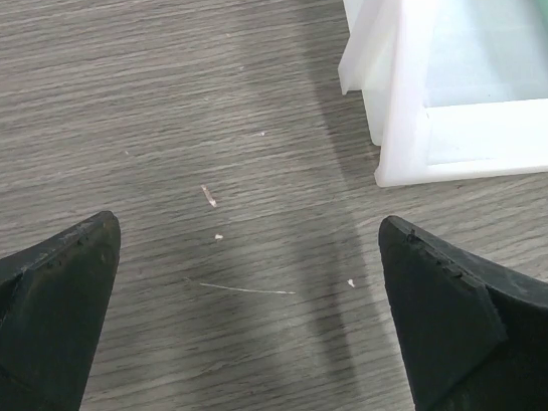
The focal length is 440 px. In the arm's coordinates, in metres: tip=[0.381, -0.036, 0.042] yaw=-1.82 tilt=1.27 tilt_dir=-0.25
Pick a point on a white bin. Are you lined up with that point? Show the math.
White bin: at (477, 114)
Spot straight below the gripper: (248, 243)
Gap right in the picture ≈ 0.079 m
Gap up in the picture ≈ 0.035 m
Picture right, in the arm's axes = (cos(yaw), sin(yaw)) = (cos(-1.82), sin(-1.82)) = (-0.247, -0.969)
Picture up, in the arm's axes = (-sin(yaw), cos(yaw)) = (0.969, -0.247)
Move = gap right × picture right + gap up × picture up = 0.079 × (-0.247, -0.969) + 0.035 × (0.969, -0.247) = (0.014, -0.085) m
Target = tip + move = (0.381, -0.036) + (0.014, -0.085) = (0.395, -0.121) m
Distance to move = √(0.014² + (-0.085)²) = 0.086 m
Lined up (within 0.02 m)? 0.086 ≥ 0.02, so no
